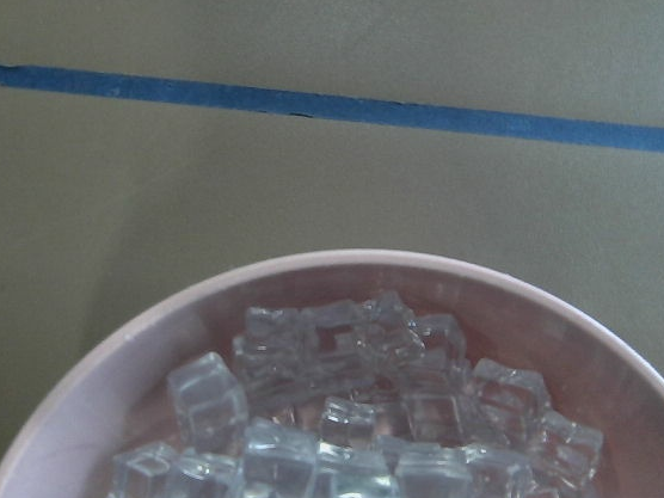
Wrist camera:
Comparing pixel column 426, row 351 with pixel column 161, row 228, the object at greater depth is pixel column 161, row 228.
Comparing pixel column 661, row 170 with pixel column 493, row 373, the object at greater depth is pixel column 661, row 170.
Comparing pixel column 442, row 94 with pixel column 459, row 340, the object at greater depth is pixel column 442, row 94.
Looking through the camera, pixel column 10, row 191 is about 226 millimeters away.
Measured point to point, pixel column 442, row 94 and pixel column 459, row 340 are 104 millimeters apart.
